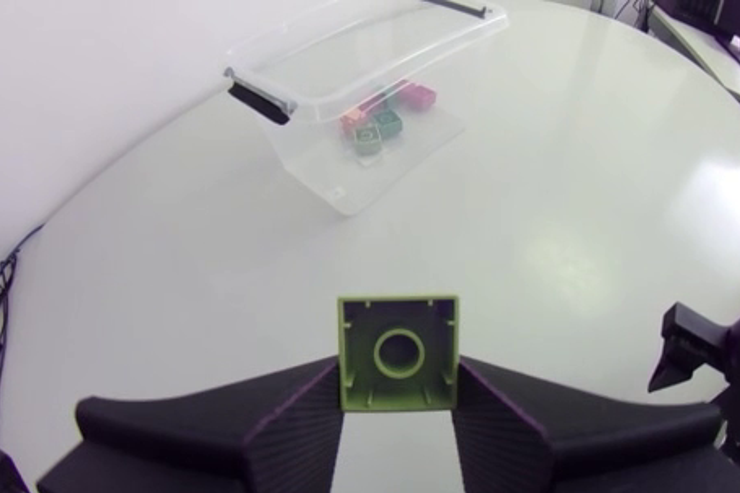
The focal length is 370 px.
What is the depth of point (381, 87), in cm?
27.1
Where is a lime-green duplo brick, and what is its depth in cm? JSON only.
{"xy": [397, 331], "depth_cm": 10.0}
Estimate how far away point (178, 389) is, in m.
0.320
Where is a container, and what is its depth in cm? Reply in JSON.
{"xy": [324, 74], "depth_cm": 41.8}
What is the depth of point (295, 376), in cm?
7.7
